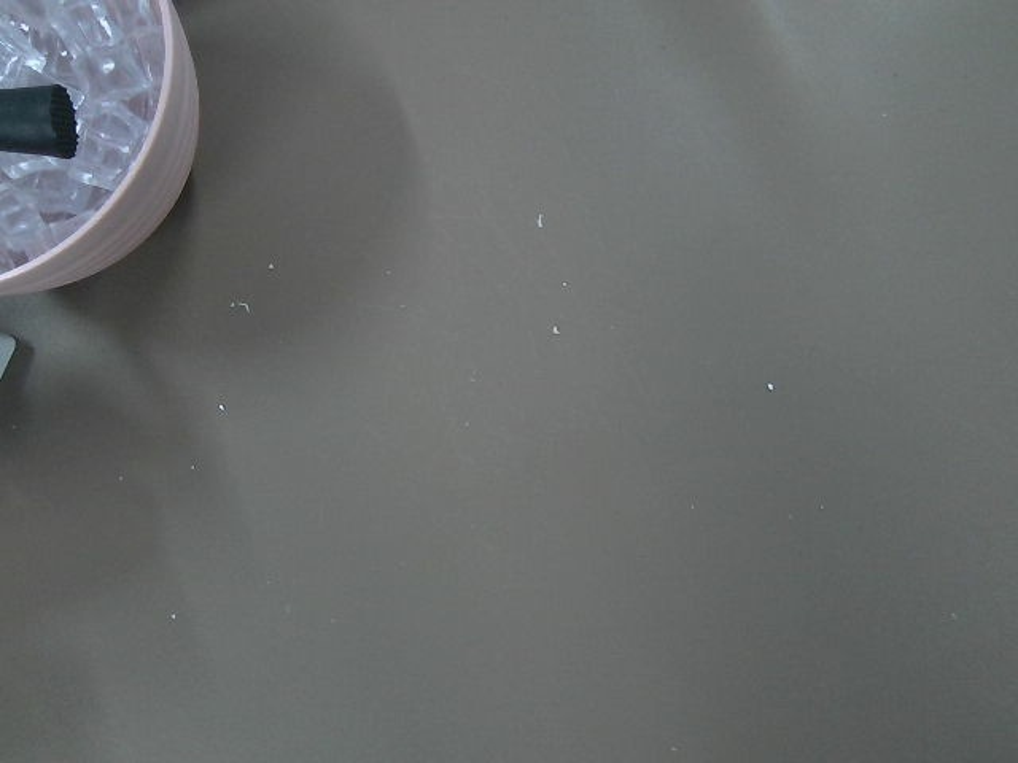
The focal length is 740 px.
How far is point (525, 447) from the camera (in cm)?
38.3
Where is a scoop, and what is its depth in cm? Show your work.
Pixel: (37, 115)
Opposite edges: (38, 86), (38, 154)
Apparent size = 154 - 86 = 68 px
Physical size ≈ 2.9 cm
Distance = focal length · physical size / apparent size = 740 · 2.9 / 68 = 31.6 cm
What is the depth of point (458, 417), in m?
0.386
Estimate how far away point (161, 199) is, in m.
0.345
